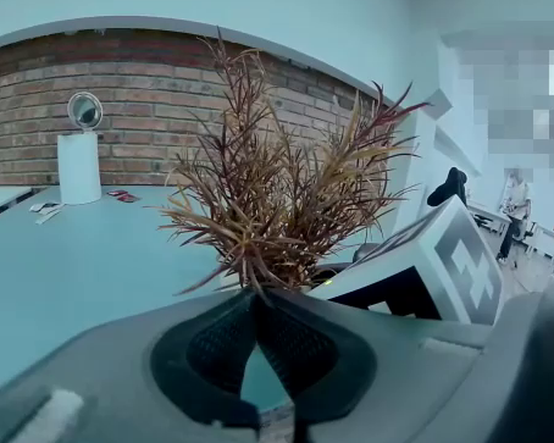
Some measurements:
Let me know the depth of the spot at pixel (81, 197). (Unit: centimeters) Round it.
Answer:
Estimated at 36 centimeters.
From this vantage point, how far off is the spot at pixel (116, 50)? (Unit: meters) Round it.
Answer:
0.36 meters.
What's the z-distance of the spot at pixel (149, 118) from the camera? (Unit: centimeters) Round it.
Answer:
Roughly 55 centimeters from the viewpoint.
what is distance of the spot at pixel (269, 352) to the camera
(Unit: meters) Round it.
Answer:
Its depth is about 0.10 meters.
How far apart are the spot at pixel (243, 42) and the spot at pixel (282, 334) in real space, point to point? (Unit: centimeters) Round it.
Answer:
Roughly 91 centimeters.
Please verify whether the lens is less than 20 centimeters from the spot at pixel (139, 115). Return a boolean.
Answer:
False
